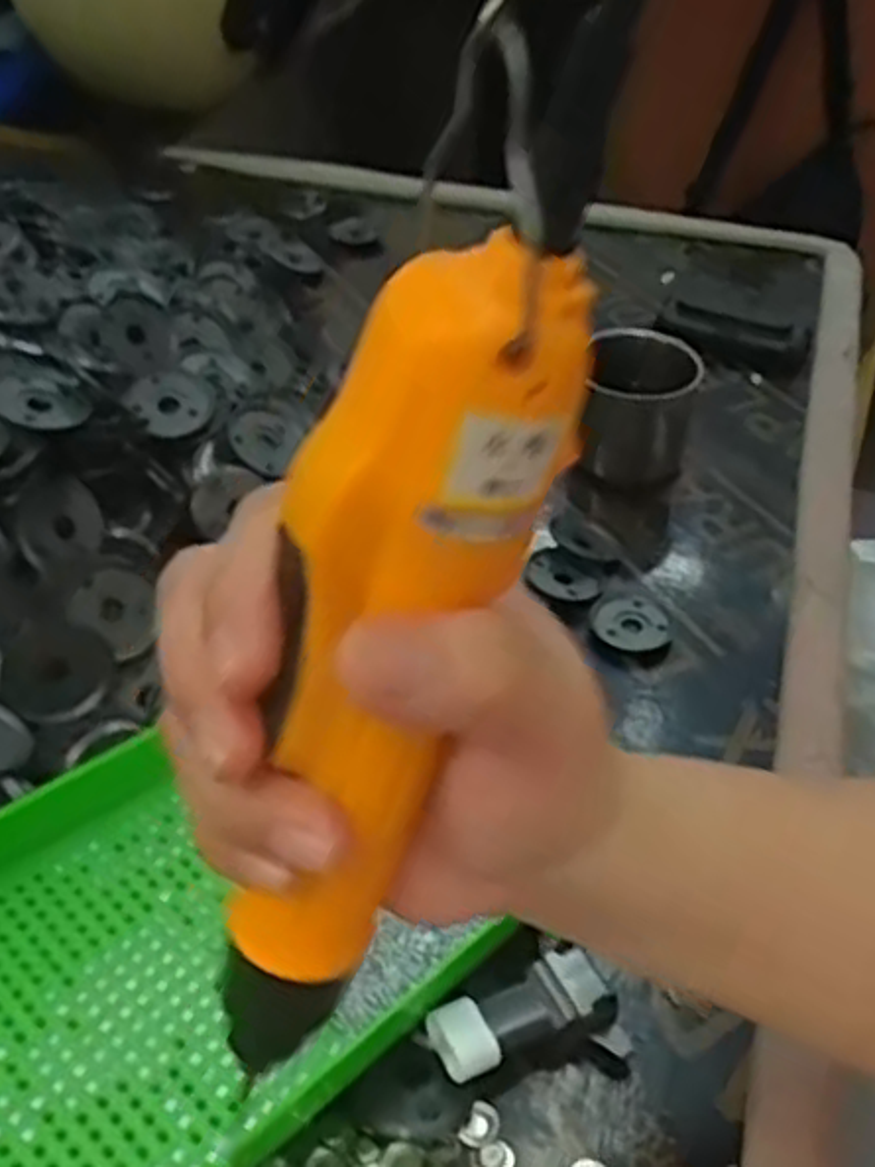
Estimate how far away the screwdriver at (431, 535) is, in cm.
21.2
